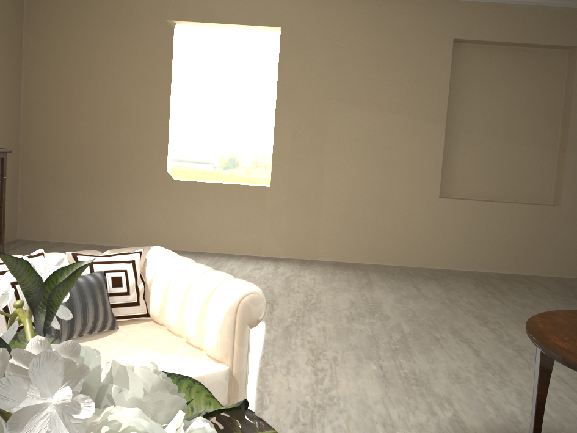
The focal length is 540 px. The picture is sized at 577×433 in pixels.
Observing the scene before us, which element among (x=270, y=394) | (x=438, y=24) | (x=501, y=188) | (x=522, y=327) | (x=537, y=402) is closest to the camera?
(x=537, y=402)

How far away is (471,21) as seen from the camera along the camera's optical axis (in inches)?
175

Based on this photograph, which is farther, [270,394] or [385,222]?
[385,222]

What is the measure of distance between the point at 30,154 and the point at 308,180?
7.86 feet

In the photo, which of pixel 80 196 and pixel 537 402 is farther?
pixel 80 196

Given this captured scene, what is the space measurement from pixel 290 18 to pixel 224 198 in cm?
161

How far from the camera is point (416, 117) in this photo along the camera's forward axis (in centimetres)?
455

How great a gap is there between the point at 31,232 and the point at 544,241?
4423 mm

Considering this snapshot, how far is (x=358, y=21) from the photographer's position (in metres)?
4.45

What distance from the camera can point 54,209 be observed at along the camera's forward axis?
4.64 metres

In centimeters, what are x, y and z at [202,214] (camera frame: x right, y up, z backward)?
(-74, 2, -465)

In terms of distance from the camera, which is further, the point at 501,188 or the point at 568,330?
the point at 501,188

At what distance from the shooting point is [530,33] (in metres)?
4.46

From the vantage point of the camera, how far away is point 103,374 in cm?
57

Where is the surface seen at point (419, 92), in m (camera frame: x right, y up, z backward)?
(1.10, 1.04, -4.52)

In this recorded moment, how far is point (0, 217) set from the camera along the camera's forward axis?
3533mm

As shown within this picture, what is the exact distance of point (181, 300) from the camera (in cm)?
162

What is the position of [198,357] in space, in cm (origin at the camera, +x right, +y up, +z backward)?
(-25, -38, -148)

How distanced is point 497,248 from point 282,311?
2.40 m

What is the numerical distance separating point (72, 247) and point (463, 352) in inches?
128

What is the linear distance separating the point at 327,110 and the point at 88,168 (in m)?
2.10

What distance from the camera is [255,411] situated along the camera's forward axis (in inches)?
76.1

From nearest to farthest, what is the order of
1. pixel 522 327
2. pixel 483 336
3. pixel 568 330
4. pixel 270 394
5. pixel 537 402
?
pixel 568 330, pixel 537 402, pixel 270 394, pixel 483 336, pixel 522 327
